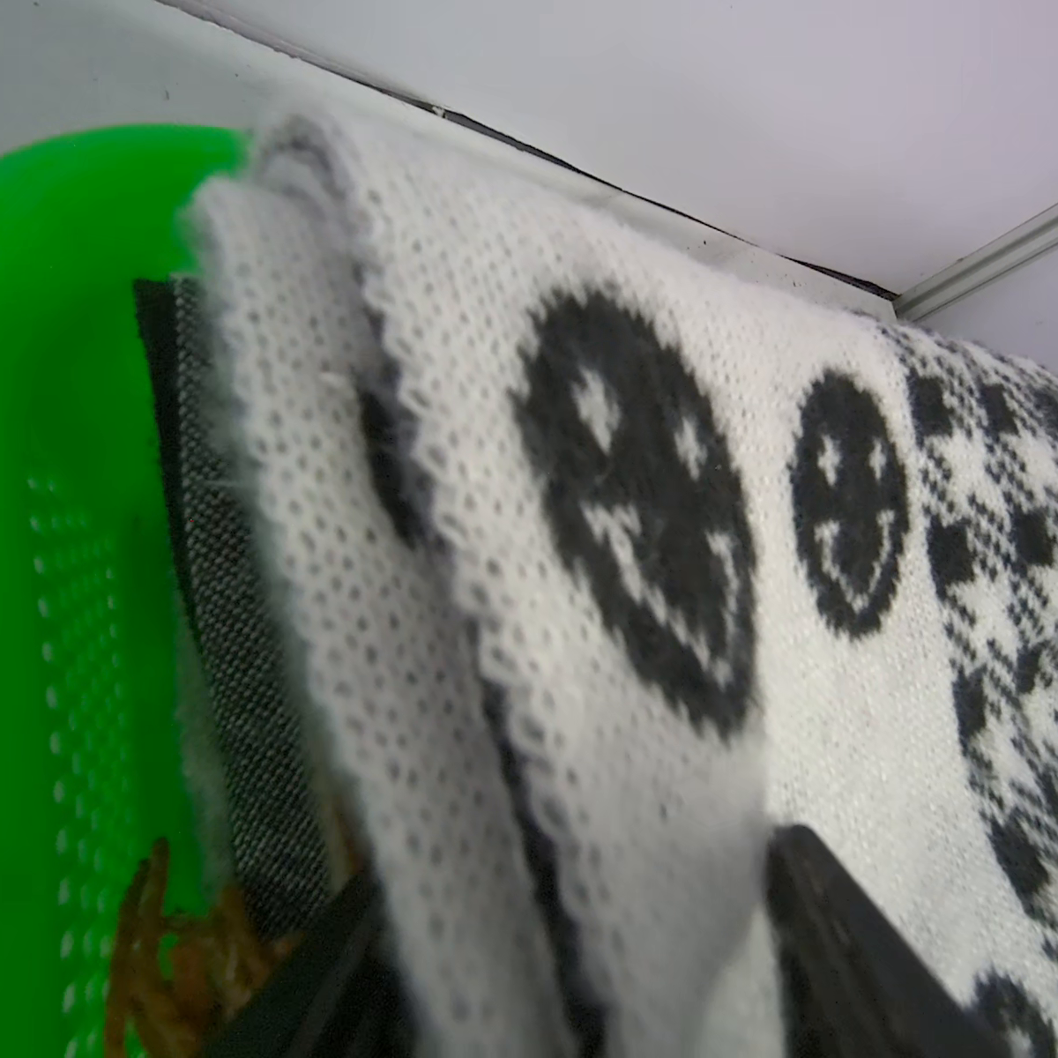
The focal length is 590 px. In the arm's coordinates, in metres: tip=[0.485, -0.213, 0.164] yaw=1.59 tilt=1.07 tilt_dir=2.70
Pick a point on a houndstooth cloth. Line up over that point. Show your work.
Houndstooth cloth: at (726, 560)
Where the gripper would land: (616, 856)
Offset right in the picture ≈ 0.003 m
Offset up in the picture ≈ 0.041 m
Picture right, in the arm's axes = (cos(yaw), sin(yaw)) = (cos(1.59), sin(1.59)) = (-0.019, 1.000)
Picture up, in the arm's axes = (-sin(yaw), cos(yaw)) = (-1.000, -0.019)
Move = offset right × picture right + offset up × picture up = 0.003 × (-0.019, 1.000) + 0.041 × (-1.000, -0.019) = (-0.041, 0.002) m
New position = tip + move = (0.485, -0.213) + (-0.041, 0.002) = (0.444, -0.211) m
Distance to move = √((-0.041)² + 0.002²) = 0.041 m
Lined up already (within 0.02 m)? 0.041 ≥ 0.02, so no
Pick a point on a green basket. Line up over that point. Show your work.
Green basket: at (10, 614)
Where the gripper would land: (616, 856)
Offset right in the picture ≈ -0.086 m
Offset up in the picture ≈ 0.036 m
Picture right, in the arm's axes = (cos(yaw), sin(yaw)) = (cos(1.59), sin(1.59)) = (-0.019, 1.000)
Picture up, in the arm's axes = (-sin(yaw), cos(yaw)) = (-1.000, -0.019)
Move = offset right × picture right + offset up × picture up = -0.086 × (-0.019, 1.000) + 0.036 × (-1.000, -0.019) = (-0.034, -0.087) m
New position = tip + move = (0.485, -0.213) + (-0.034, -0.087) = (0.451, -0.300) m
Distance to move = √((-0.034)² + (-0.087)²) = 0.093 m
Lined up already (within 0.02 m)? 0.093 ≥ 0.02, so no
